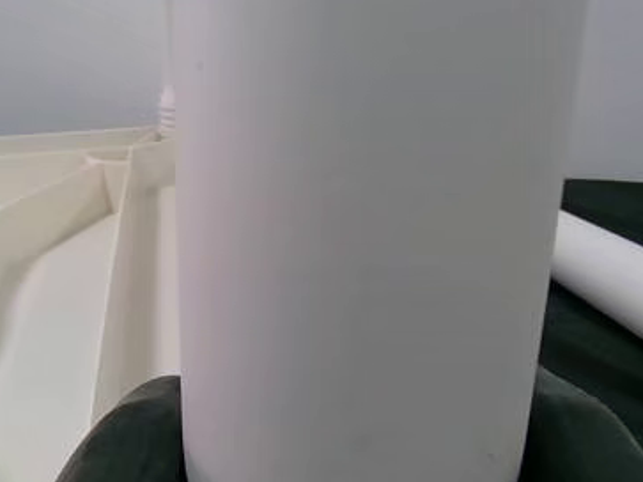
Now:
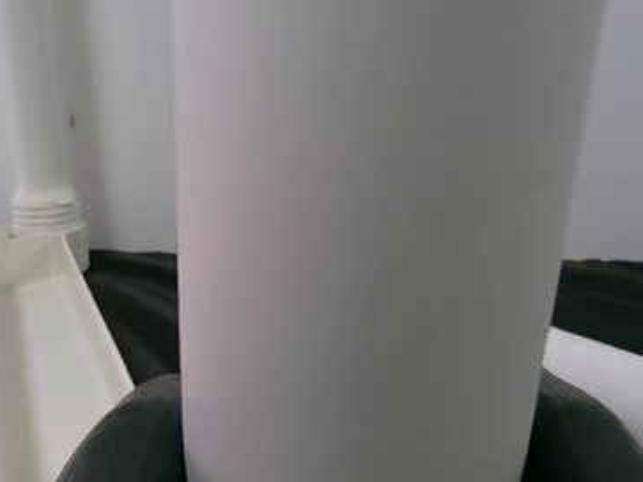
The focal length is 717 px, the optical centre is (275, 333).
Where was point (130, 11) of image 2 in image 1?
out of view
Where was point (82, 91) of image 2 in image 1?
out of view
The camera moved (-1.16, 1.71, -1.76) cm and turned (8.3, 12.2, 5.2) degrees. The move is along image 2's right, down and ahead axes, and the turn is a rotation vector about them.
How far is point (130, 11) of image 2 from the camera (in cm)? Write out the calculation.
In image 1: out of view, so can't triangulate
Depth ≈ 56.0 cm
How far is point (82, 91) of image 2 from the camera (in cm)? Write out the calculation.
In image 1: out of view, so can't triangulate
Depth ≈ 57.9 cm
